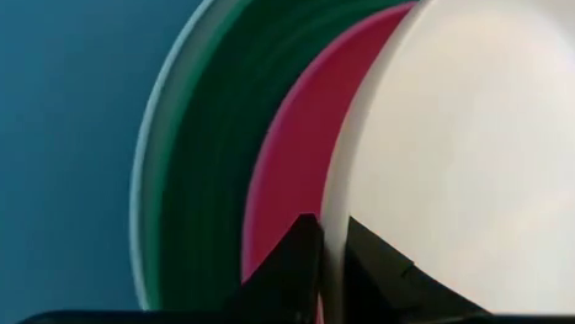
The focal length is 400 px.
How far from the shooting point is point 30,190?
0.14 meters

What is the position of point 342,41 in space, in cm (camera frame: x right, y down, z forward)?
(2.3, -5.0, 16.4)

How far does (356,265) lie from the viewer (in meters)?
0.08

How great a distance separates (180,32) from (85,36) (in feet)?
0.11

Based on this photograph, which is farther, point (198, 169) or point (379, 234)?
point (198, 169)

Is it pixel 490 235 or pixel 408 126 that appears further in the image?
pixel 490 235

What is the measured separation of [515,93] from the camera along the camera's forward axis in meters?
0.15

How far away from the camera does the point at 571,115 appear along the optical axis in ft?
0.55

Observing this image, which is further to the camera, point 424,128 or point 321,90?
point 321,90

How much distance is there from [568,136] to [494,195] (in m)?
0.05

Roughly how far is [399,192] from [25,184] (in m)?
0.12

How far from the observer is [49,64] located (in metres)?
0.14

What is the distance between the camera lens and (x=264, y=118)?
152 mm

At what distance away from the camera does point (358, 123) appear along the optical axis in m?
0.10

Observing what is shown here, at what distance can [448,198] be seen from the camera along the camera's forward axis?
0.14m

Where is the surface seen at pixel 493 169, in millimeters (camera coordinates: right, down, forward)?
(76, 3, 147)

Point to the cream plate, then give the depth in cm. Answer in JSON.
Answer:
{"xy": [502, 157], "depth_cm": 14.9}

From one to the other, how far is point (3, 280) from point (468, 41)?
0.576 ft
